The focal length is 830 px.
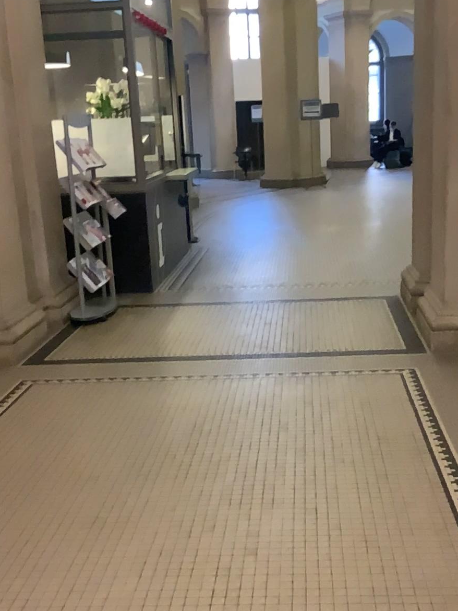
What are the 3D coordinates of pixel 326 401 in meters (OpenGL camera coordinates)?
(0.52, -0.51, -4.42)

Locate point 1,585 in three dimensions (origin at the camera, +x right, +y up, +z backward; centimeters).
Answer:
(-76, -94, -280)

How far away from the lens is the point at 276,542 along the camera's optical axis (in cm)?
299

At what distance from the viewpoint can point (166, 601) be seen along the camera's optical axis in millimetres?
2659

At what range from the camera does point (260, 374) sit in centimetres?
491

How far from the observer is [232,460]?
3.73 metres

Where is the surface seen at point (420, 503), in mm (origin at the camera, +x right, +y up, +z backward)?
(749, -773, -3224)

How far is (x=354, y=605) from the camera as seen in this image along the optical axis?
258 cm

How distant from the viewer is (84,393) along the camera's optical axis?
186 inches

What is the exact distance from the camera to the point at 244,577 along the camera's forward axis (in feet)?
9.09

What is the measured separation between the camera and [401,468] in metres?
3.55

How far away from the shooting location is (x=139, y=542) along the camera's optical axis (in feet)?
9.99
